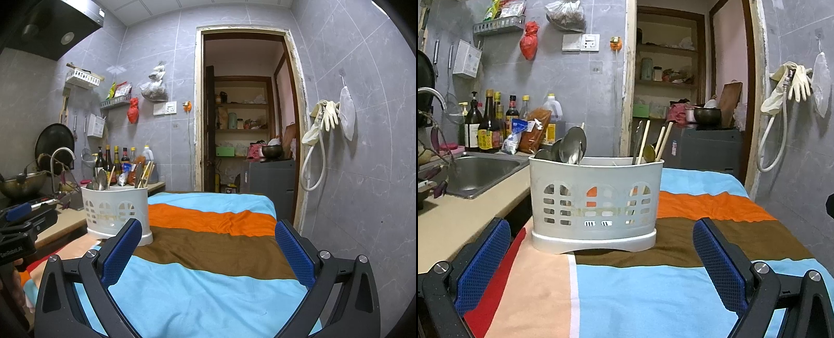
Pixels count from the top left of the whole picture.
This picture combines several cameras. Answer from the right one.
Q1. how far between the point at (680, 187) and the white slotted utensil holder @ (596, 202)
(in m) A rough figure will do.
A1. 0.36 metres.

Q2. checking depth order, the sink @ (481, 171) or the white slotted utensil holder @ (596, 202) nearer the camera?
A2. The white slotted utensil holder.

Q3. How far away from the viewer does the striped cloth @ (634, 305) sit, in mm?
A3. 201 millimetres.

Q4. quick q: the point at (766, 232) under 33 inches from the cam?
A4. Yes.

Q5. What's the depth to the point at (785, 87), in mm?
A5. 805 millimetres.

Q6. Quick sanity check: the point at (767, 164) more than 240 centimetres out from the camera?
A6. No.

